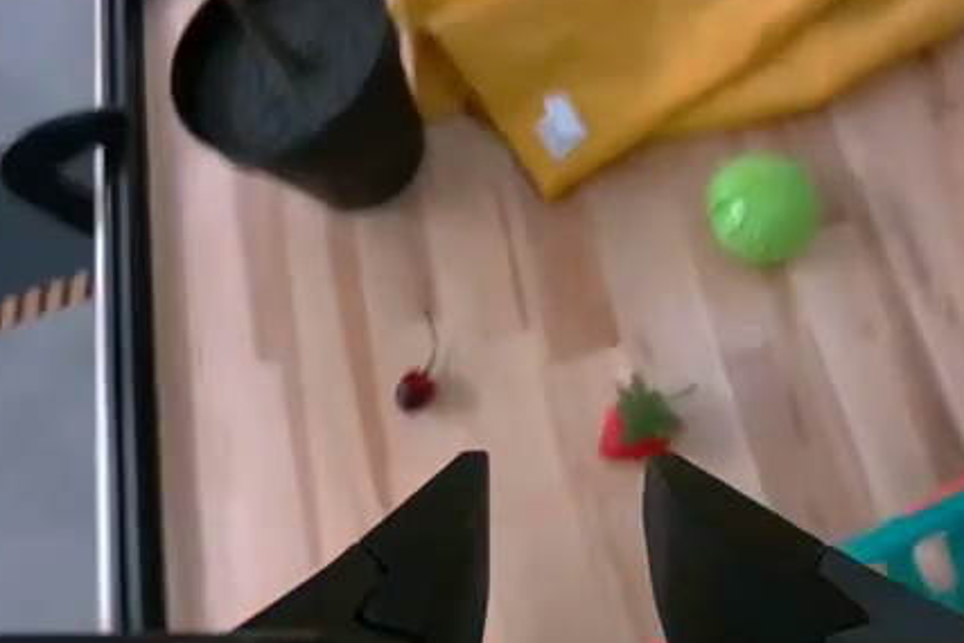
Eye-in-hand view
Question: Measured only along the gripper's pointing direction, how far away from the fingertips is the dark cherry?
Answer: 9.9 inches.

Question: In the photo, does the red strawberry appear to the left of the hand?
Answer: No.

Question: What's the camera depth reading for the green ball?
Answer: 13.1 inches.

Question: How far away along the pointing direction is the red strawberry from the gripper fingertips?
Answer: 8.0 inches.

